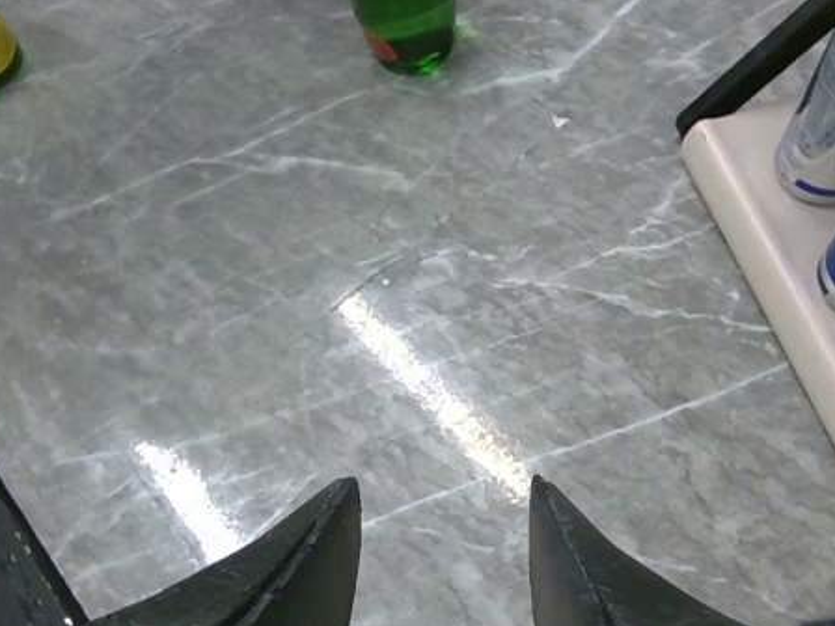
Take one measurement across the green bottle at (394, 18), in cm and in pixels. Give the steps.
Real span ≈ 6.2 cm
Opposite edges: (358, 18), (453, 18)
Span in the image = 453 − 358 = 95 px
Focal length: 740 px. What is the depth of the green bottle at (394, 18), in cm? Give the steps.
Distance from the camera = focal length × real span / span in the image = 740 × 6.2 / 95 = 48.3 cm
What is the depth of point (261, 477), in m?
0.422
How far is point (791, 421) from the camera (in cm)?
40.0
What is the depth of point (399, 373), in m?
0.435
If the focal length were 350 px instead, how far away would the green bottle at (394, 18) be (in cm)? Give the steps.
Distance from the camera = focal length × real span / span in the image = 350 × 6.2 / 95 = 22.8 cm
